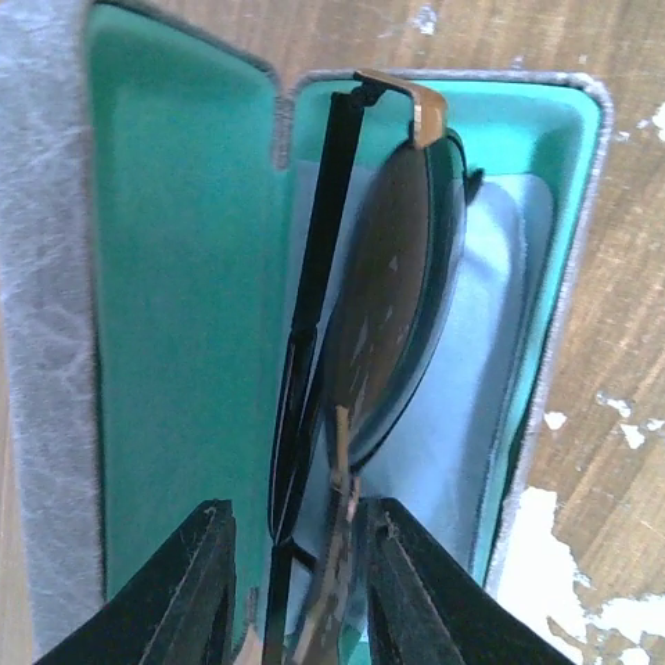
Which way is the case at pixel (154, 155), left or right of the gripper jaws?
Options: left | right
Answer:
left
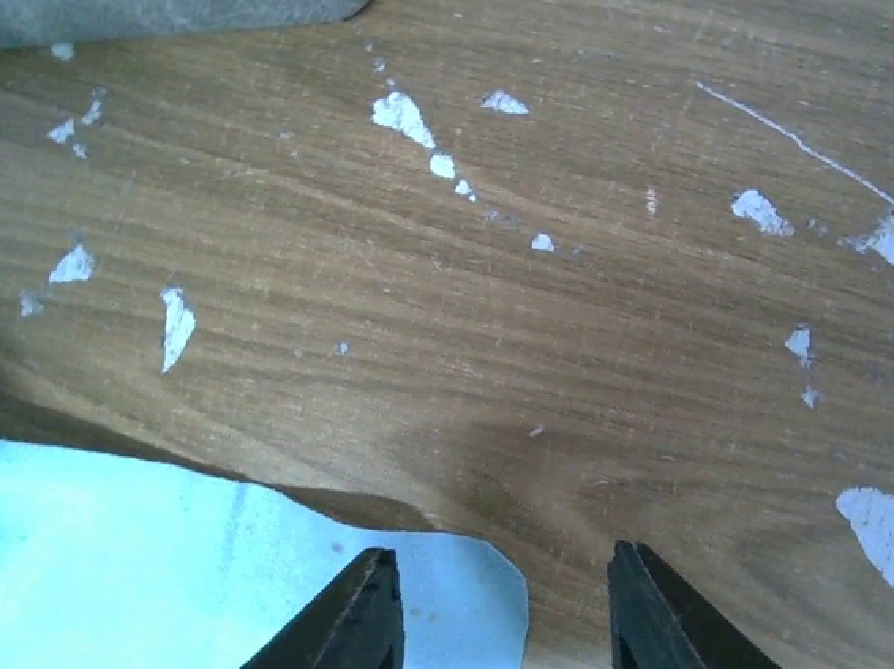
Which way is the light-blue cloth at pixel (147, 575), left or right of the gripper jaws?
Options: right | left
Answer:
left
